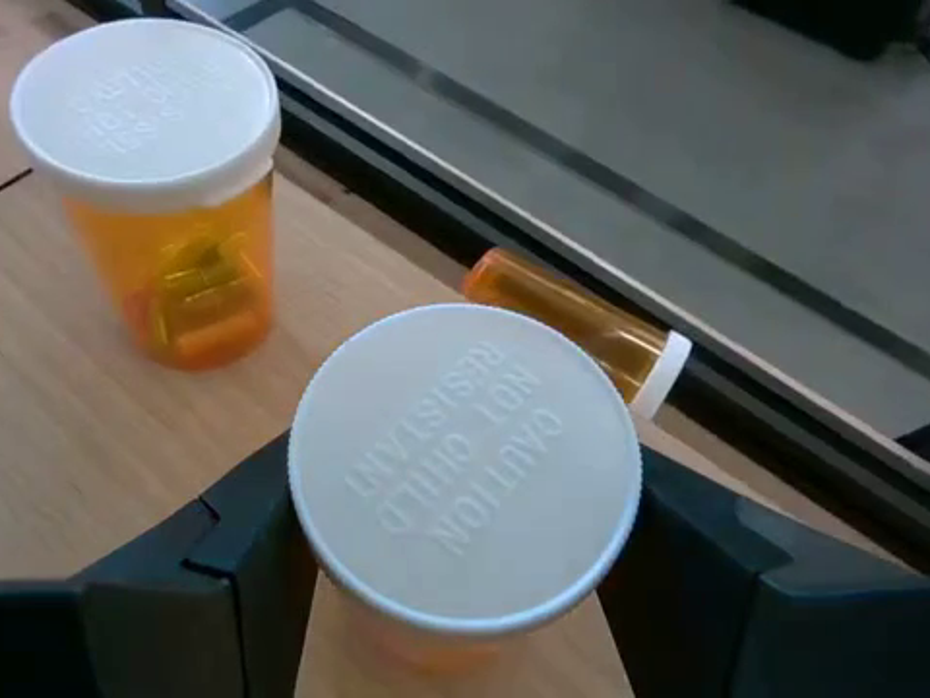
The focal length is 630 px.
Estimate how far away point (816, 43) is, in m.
2.032
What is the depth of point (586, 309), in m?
0.188
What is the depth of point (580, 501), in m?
0.074
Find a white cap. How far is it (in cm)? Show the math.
Position in the image: (465, 466)
Endpoints: (289, 470), (640, 470)
Size in pixels = 640 - 289 = 351 px
Real size ~ 4.3 cm
Distance = focal length * real size / size in pixels = 630 * 4.3 / 351 = 7.7 cm
